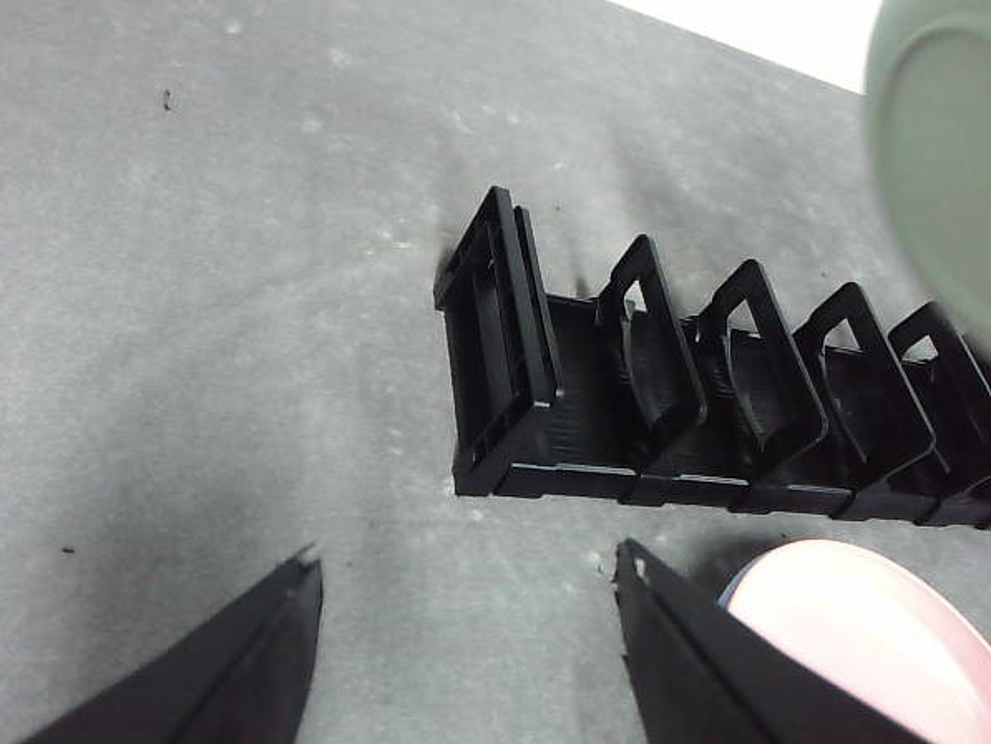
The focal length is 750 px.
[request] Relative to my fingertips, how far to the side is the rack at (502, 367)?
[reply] For the rack at (502, 367): 0.5 in to the right.
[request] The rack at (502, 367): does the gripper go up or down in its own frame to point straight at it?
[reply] In the gripper frame, the vertical direction toward the rack at (502, 367) is down.
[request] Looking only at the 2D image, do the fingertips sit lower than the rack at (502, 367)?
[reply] Yes.
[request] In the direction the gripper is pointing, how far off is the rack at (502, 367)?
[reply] 8.3 in from the fingertips.
